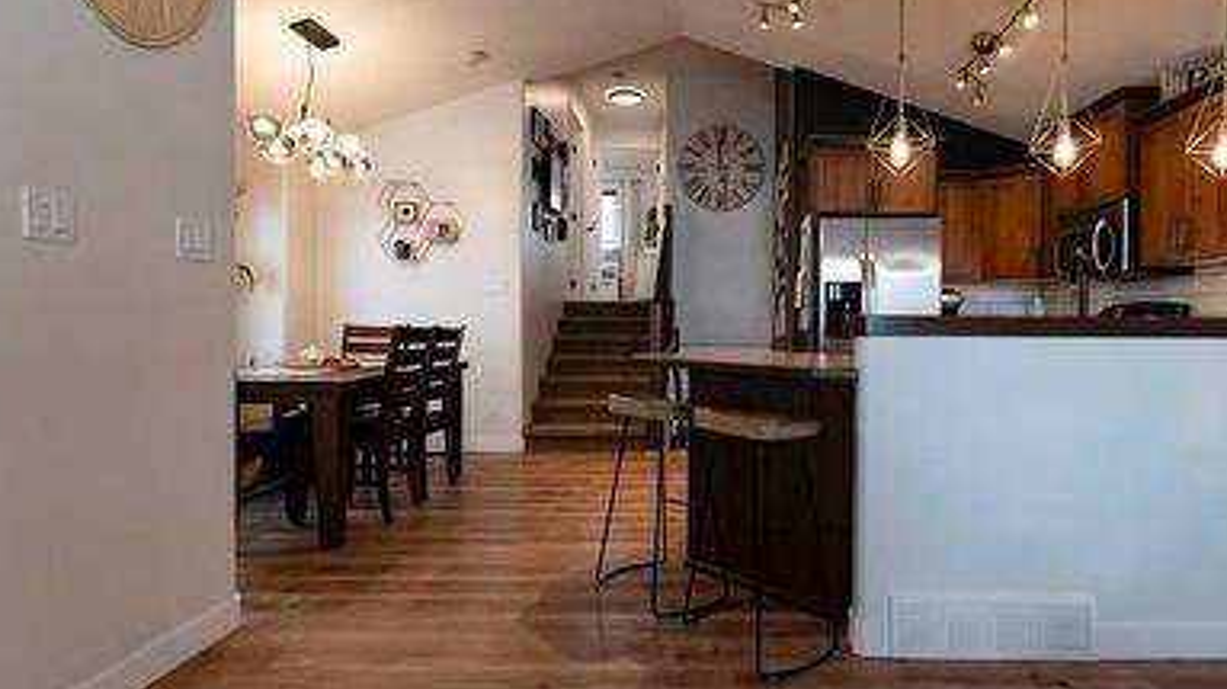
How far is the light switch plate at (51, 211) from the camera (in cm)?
188.1
